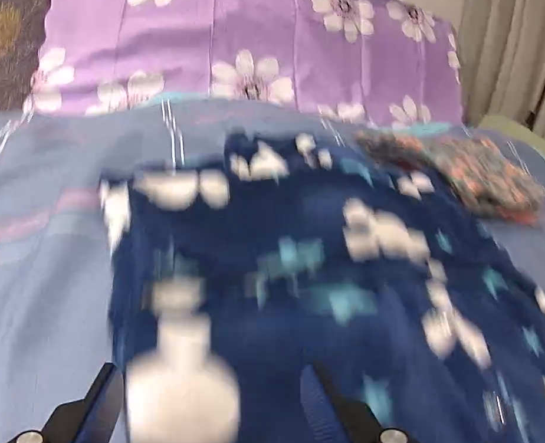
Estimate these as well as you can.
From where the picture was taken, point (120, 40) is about 85.8 centimetres away.
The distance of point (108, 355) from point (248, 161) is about 26.9 centimetres.
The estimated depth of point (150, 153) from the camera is 51.0 centimetres.
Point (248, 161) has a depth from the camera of 41.1 centimetres.
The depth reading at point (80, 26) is 82.1 centimetres.
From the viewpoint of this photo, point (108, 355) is 20.3 centimetres away.
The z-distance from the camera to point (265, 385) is 19.5 centimetres.
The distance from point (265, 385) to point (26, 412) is 14.8 centimetres.
